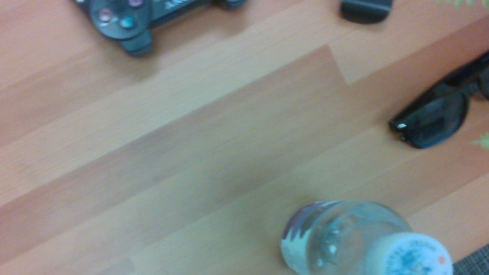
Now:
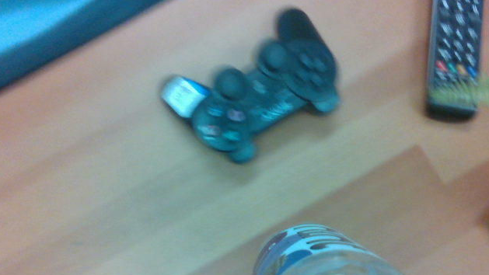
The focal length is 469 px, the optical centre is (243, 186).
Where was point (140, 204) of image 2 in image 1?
[28, 102]
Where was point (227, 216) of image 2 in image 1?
[123, 116]
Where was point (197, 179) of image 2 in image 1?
[90, 76]
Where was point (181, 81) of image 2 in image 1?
out of view
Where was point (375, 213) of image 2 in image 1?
[276, 116]
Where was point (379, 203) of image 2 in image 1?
[281, 107]
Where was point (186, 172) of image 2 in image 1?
[78, 68]
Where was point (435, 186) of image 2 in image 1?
[337, 90]
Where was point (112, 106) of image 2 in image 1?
out of view
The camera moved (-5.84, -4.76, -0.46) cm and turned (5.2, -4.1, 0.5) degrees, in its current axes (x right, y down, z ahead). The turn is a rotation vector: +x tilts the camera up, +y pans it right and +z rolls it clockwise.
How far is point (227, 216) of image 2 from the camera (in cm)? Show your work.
In image 1: (123, 116)
Lens distortion: small
Corrected for the turn = (123, 116) rotated by (-5.2, 4.1, -0.5) degrees = (159, 161)
Disparity in x = 159 - 227 = -68 px
Pixels from centre = 159 - 243 = -84 px
Depth = (focal length * move right - pixels from centre * move ahead) / disparity = (469 * (-5.84) - (-84) * (-0.46)) / (-68) = (-2738.96 - 38.64) / (-68) = -2777.6 / (-68) = 40.8 cm
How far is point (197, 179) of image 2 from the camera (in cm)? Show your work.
In image 1: (90, 76)
Lens distortion: small
Corrected for the turn = (90, 76) rotated by (-5.2, 4.1, -0.5) degrees = (128, 123)
Disparity in x = 128 - 197 = -69 px
Pixels from centre = 128 - 243 = -115 px
Depth = (focal length * move right - pixels from centre * move ahead) / disparity = (469 * (-5.84) - (-115) * (-0.46)) / (-69) = (-2738.96 - 52.9) / (-69) = -2791.86 / (-69) = 40.5 cm
